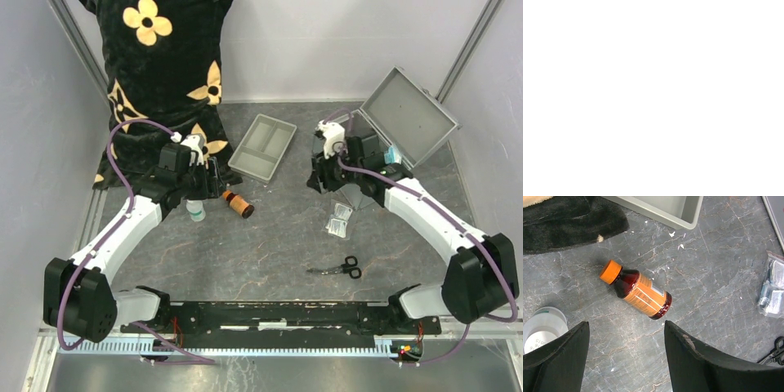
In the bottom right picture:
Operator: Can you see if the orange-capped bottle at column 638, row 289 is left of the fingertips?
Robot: no
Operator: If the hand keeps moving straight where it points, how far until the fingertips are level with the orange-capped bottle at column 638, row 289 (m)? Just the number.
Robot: 0.082
